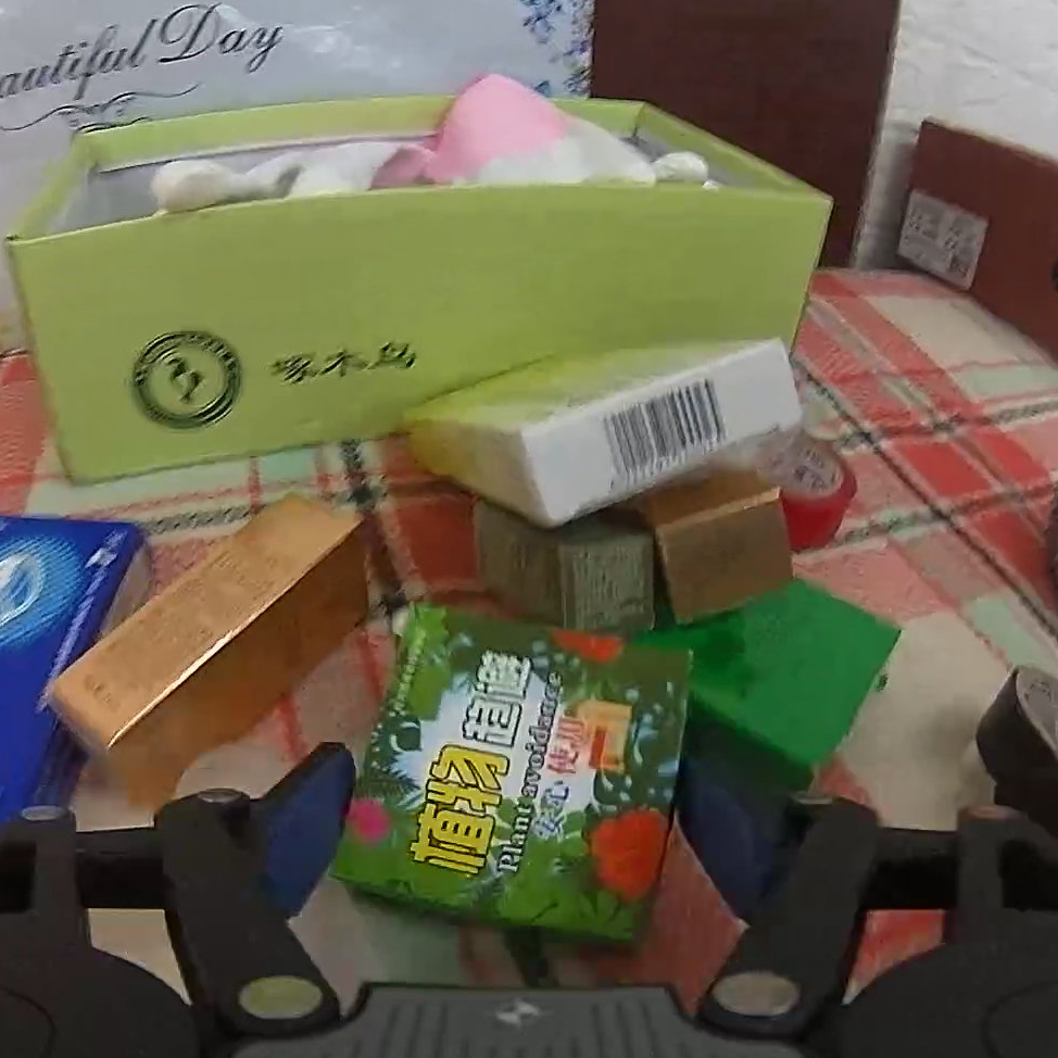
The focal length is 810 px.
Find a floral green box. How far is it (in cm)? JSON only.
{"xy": [524, 777], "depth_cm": 14.0}
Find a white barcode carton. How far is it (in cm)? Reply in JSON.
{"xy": [616, 445], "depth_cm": 15.9}
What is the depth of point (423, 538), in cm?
23.5
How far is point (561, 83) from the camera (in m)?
0.357
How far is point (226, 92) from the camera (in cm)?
30.4
